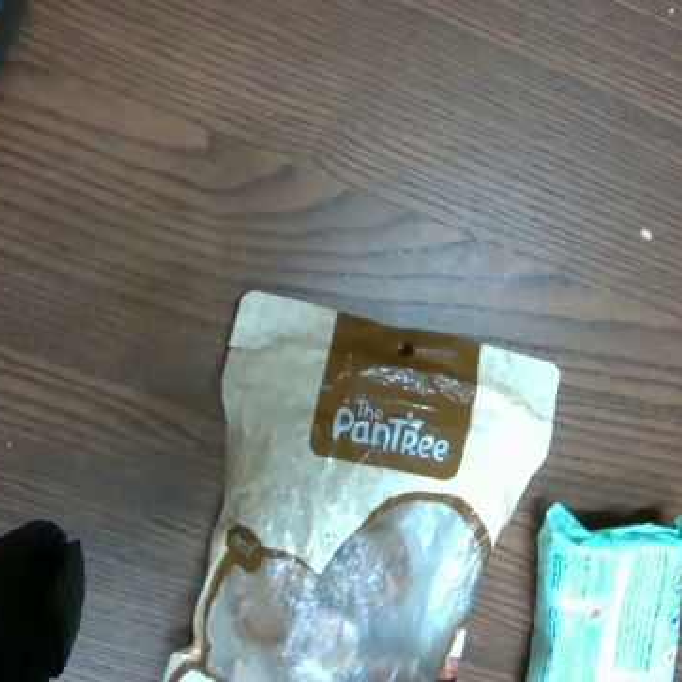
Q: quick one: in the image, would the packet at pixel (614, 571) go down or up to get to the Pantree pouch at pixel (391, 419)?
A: Up.
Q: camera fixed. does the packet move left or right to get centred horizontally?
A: Left.
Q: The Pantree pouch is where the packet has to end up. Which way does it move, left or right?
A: Left.
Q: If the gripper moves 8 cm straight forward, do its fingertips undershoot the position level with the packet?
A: Yes.
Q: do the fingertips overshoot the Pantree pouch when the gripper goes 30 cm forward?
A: Yes.
